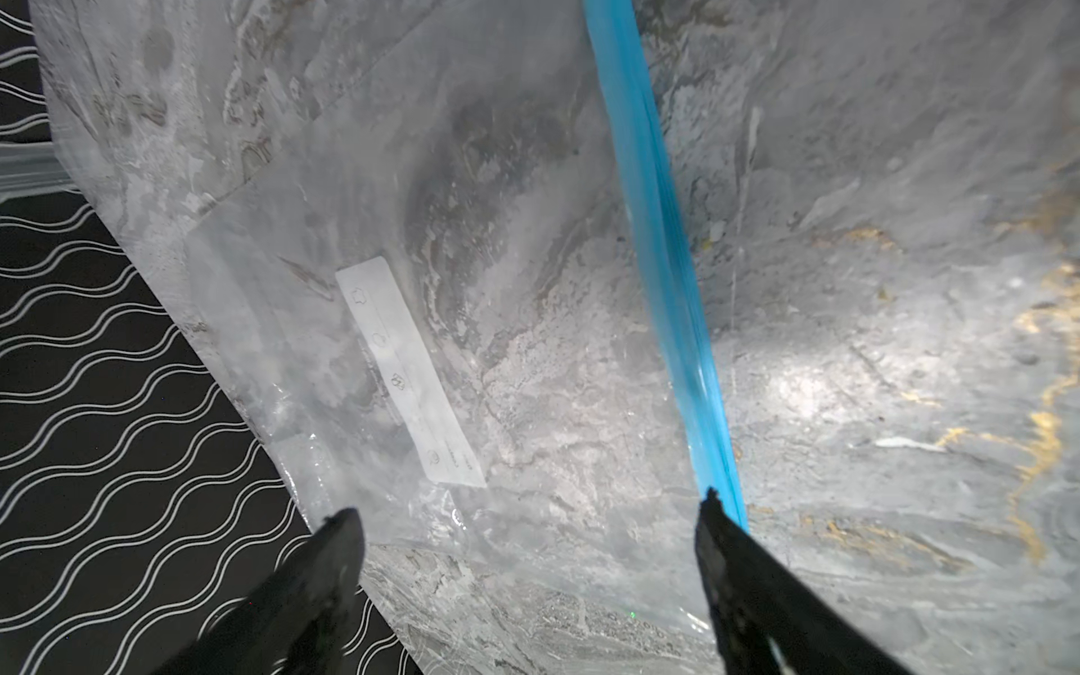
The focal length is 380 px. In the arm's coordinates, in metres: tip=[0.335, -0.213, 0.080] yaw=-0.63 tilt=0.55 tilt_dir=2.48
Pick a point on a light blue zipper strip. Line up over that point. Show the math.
Light blue zipper strip: pixel (665, 265)
Spot straight below the gripper: (621, 382)
Offset right in the image ≈ 0.010 m
Offset up in the image ≈ 0.048 m
Image right, in the arm's axes = (cos(yaw), sin(yaw)) = (cos(-0.63), sin(-0.63)) = (0.808, -0.589)
Image up, in the arm's axes = (-sin(yaw), cos(yaw)) = (0.589, 0.808)
Move = offset right · image right + offset up · image up = 0.010 · (0.808, -0.589) + 0.048 · (0.589, 0.808) = (0.036, 0.033) m
New position = tip + move = (0.335, -0.213) + (0.036, 0.033) = (0.371, -0.180) m
Length of the move = √(0.036² + 0.033²) = 0.049 m
Already lined up (within 0.02 m)? 0.049 ≥ 0.02, so no
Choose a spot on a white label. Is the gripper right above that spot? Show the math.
White label: pixel (373, 293)
Spot straight below the gripper: (621, 382)
Offset right in the image ≈ -0.142 m
Offset up in the image ≈ 0.006 m
Image right, in the arm's axes = (cos(yaw), sin(yaw)) = (cos(-0.63), sin(-0.63)) = (0.808, -0.589)
Image up, in the arm's axes = (-sin(yaw), cos(yaw)) = (0.589, 0.808)
Move = offset right · image right + offset up · image up = -0.142 · (0.808, -0.589) + 0.006 · (0.589, 0.808) = (-0.111, 0.088) m
New position = tip + move = (0.335, -0.213) + (-0.111, 0.088) = (0.224, -0.125) m
Length of the move = √((-0.111)² + 0.088²) = 0.142 m
Lined up (within 0.02 m)? 0.142 ≥ 0.02, so no
